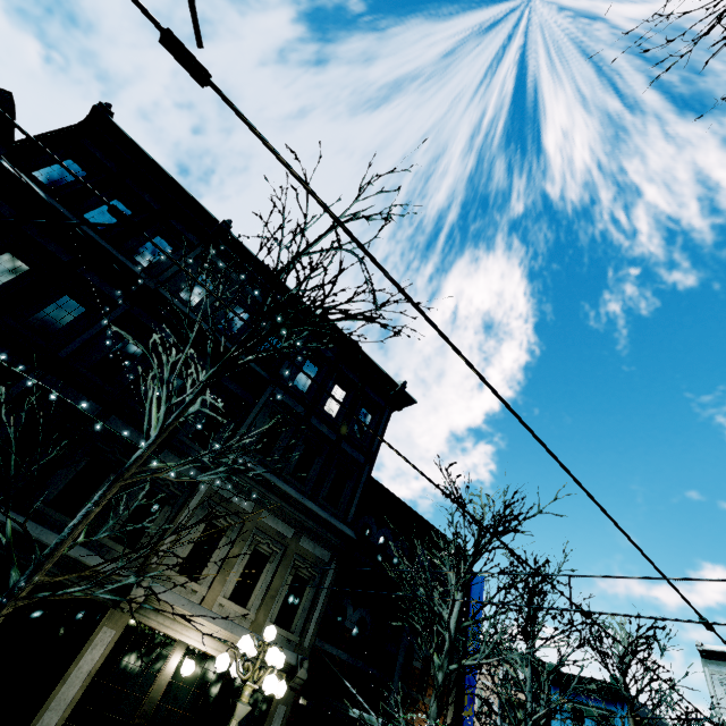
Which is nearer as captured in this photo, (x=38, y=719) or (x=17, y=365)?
(x=38, y=719)

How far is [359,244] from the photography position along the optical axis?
2.18m

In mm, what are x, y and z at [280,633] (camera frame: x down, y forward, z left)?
(7692, 10320, 2338)

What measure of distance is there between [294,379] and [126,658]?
8730 mm

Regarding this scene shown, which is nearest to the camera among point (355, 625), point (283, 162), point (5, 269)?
point (283, 162)

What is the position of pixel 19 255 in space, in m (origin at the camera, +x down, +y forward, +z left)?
(-2.87, 9.73, 9.19)

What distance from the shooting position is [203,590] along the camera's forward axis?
9469 millimetres

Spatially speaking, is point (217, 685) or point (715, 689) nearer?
point (217, 685)

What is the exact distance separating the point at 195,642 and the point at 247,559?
2.15m

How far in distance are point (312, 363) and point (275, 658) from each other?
10.0 m

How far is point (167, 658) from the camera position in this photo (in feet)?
28.0

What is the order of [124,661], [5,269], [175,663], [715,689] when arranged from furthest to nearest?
[715,689], [5,269], [175,663], [124,661]

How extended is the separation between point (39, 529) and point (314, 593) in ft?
24.6

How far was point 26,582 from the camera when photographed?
17.1 ft

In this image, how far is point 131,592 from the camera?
813 cm

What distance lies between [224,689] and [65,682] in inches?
138

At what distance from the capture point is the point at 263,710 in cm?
944

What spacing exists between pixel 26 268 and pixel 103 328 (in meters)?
2.37

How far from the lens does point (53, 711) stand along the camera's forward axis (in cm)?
708

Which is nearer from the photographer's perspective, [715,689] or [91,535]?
[91,535]

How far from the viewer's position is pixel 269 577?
423 inches

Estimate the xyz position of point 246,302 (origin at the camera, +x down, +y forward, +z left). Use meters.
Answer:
(-2.34, 13.98, 4.48)

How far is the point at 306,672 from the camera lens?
32.7 feet
